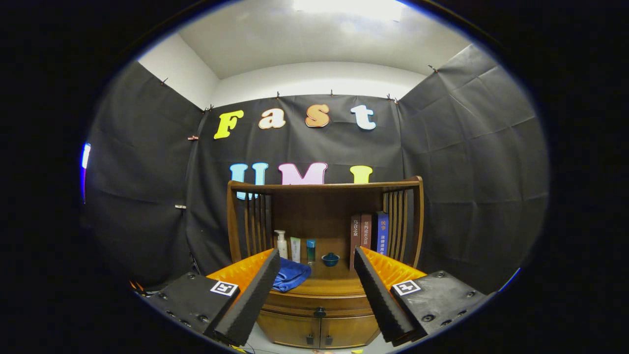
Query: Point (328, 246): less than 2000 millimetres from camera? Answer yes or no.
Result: yes
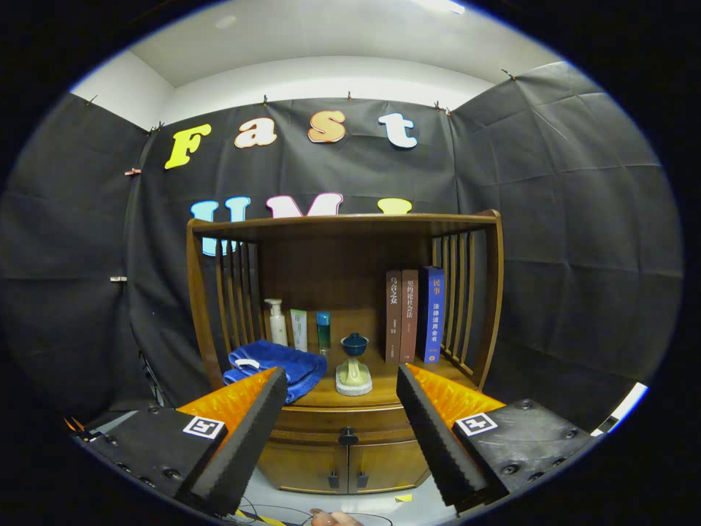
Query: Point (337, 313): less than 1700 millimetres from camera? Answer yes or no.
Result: yes
